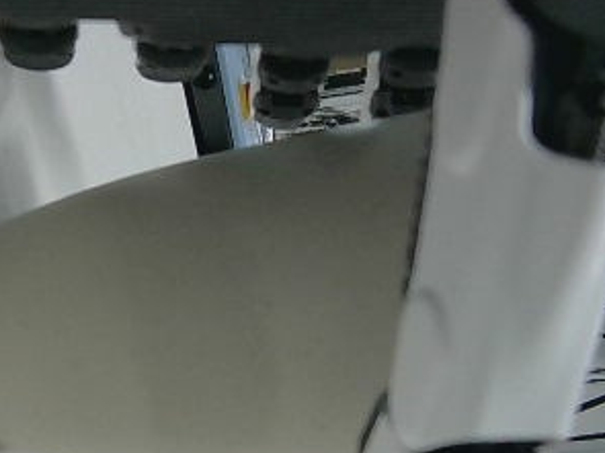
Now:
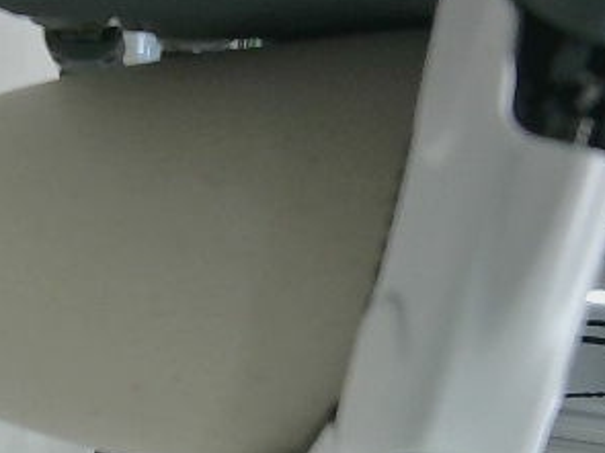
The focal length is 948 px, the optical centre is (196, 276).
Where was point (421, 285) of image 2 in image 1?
moved
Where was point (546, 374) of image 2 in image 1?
on the gripper
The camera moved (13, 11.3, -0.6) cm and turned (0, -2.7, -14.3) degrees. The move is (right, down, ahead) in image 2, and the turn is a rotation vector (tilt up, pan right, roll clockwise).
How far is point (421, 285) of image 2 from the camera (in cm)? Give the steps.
Match in image 1: it moved, so can't triangulate
Estimated depth ≈ 8.2 cm
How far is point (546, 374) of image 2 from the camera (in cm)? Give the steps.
Match in image 1: it moves with the camera, so can't triangulate
Estimated depth ≈ 8.1 cm
